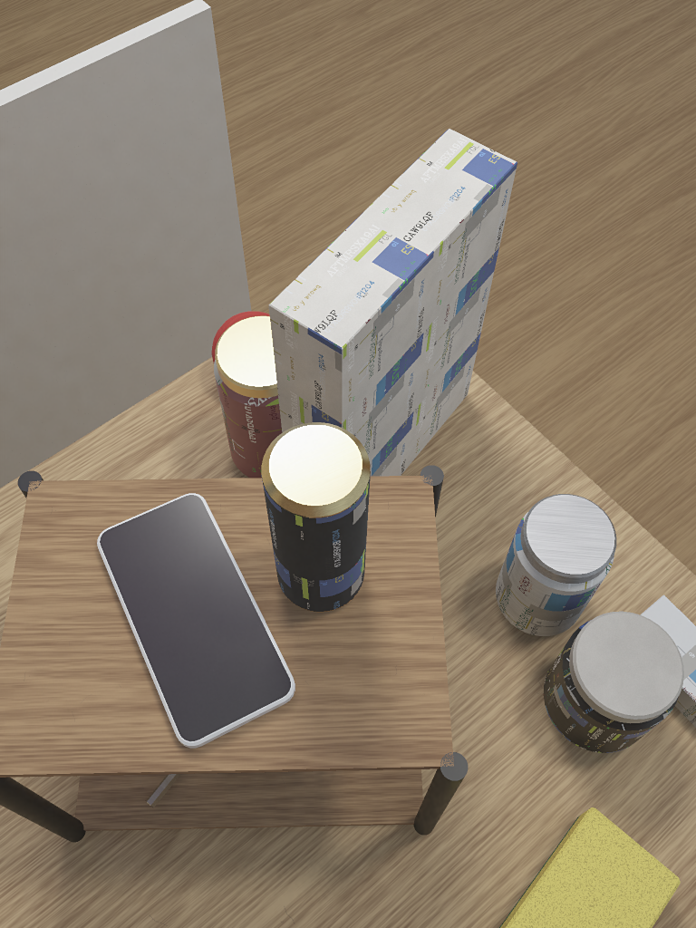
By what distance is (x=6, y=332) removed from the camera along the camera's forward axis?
1042 millimetres

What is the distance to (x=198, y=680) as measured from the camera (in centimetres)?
51.0

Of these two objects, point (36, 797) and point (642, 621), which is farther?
point (642, 621)

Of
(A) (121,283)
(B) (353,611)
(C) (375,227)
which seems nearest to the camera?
(B) (353,611)

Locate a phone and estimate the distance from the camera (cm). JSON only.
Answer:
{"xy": [195, 620], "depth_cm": 52.8}

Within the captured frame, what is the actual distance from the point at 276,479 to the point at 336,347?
0.460ft

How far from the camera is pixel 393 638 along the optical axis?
53.2cm

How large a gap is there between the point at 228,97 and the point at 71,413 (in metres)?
1.280

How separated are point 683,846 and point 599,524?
0.248 m

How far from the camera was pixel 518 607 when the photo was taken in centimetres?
71.8

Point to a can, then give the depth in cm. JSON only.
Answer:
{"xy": [317, 513], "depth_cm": 42.6}

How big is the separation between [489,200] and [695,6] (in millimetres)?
2207

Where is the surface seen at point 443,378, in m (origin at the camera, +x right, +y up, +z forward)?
(0.081, 0.073, 0.767)

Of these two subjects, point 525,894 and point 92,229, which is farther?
point 92,229

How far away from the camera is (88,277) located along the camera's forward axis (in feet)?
3.500

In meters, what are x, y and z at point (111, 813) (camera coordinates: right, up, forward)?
(-0.176, -0.260, 0.674)

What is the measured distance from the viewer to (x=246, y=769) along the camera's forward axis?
0.494 m

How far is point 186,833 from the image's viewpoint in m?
0.673

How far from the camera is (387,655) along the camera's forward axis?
0.527m
